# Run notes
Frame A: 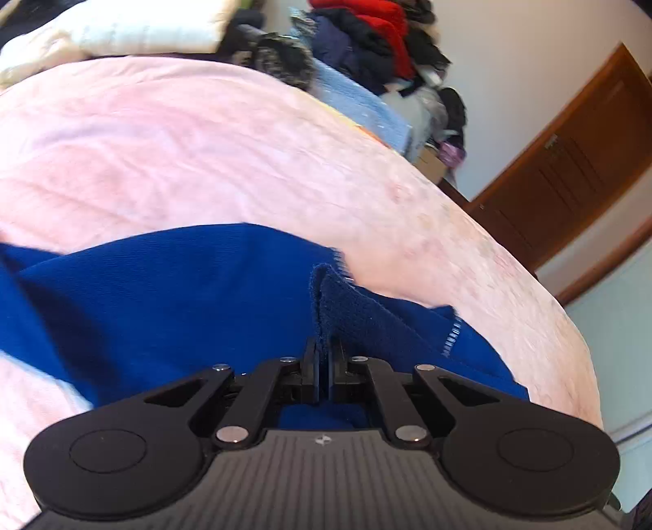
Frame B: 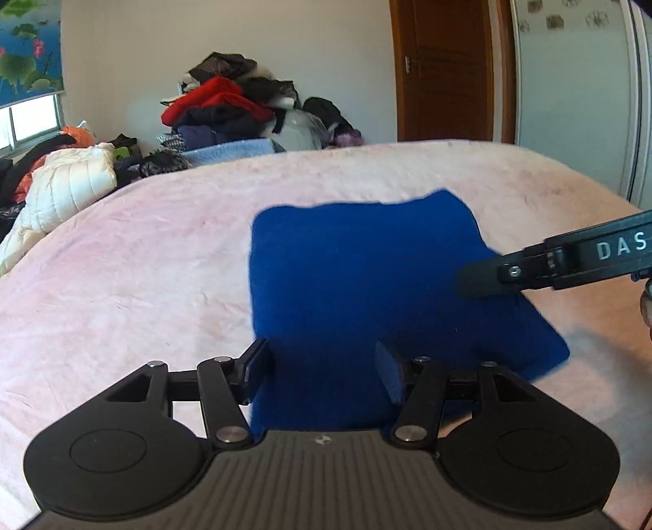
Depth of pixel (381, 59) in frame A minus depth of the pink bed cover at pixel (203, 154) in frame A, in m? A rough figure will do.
0.90 m
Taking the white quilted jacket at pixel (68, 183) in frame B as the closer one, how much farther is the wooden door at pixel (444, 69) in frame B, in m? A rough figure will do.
1.25 m
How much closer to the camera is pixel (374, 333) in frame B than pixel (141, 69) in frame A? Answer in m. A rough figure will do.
0.11 m
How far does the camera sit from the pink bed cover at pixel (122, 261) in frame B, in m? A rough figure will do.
0.33 m
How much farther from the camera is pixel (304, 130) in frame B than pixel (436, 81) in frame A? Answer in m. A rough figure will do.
0.34 m
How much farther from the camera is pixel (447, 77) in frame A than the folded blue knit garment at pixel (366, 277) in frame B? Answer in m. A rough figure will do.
1.34 m
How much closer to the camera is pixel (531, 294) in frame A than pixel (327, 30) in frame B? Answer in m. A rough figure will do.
1.16 m
